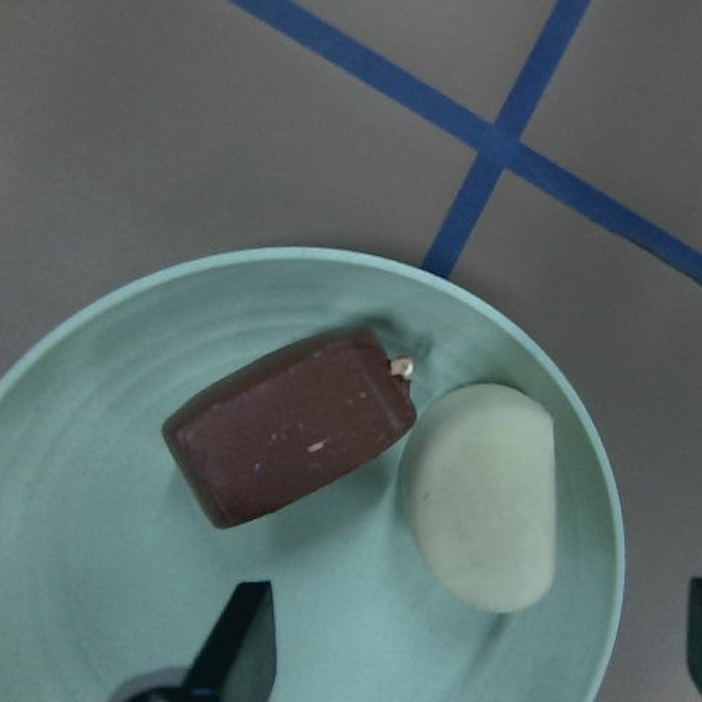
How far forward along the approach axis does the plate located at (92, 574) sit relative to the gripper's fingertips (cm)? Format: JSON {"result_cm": 4.2}
